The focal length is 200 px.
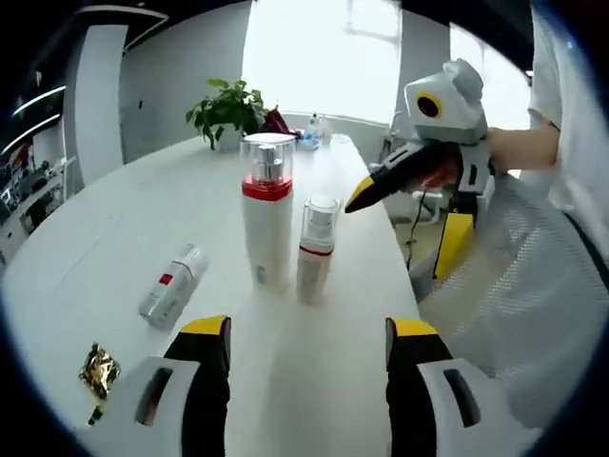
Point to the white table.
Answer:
(114, 219)

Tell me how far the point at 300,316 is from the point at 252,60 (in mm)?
2592

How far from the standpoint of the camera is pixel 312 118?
132.8 cm

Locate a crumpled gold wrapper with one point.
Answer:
(98, 369)

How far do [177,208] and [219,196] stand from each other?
100 millimetres

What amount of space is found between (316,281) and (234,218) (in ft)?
0.741

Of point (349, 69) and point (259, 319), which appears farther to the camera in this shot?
point (349, 69)

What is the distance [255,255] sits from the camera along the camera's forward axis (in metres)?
0.194

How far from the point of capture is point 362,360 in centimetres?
16.0

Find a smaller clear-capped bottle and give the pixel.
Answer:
(316,253)

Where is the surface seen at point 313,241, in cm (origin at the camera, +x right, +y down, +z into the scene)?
(0.4, 1.1, 16.3)

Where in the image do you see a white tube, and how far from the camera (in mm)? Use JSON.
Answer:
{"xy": [173, 286], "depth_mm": 179}

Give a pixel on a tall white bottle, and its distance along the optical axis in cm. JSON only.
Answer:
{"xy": [266, 227], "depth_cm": 17.1}

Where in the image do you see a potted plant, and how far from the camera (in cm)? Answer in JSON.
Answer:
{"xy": [226, 109], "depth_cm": 66.5}

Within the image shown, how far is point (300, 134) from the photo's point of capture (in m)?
0.909

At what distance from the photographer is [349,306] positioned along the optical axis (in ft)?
0.712

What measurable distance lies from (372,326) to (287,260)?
120 mm

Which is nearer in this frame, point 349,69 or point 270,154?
point 270,154

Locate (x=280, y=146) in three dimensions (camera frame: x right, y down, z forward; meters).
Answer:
(-0.022, -0.065, 0.149)

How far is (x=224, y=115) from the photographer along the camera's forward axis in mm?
668

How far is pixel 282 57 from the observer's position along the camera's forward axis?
1.651 m

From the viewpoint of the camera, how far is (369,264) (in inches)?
11.03

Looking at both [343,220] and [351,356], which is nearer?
[351,356]
